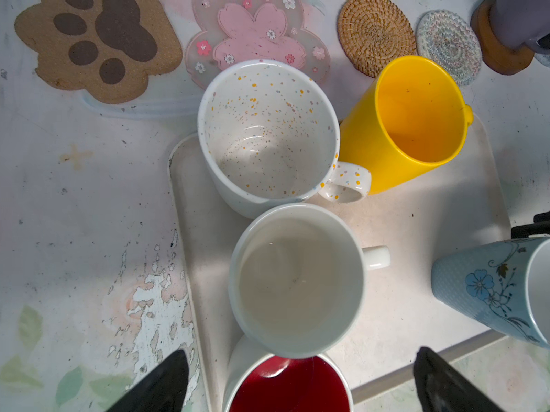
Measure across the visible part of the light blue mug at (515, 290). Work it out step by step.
Physical span ~ 7.7 cm
Endpoints: (502, 332), (534, 237)
Span in the image = sqrt((534 - 502)**2 + (332 - 237)**2) = 100 px
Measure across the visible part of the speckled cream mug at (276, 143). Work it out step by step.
Physical span ~ 8.9 cm
Endpoints: (213, 179), (334, 111)
Span in the image = sqrt((334 - 213)**2 + (179 - 111)**2) = 139 px
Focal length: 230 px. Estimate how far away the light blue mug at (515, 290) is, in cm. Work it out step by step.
Distance = focal length * physical span / span in the image = 230 * 7.7 / 100 = 17.7 cm
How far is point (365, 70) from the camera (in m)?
0.276
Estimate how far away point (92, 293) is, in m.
0.191
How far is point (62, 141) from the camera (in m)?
0.197
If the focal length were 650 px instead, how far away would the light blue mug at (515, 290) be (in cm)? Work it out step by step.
Distance = focal length * physical span / span in the image = 650 * 7.7 / 100 = 50.0 cm
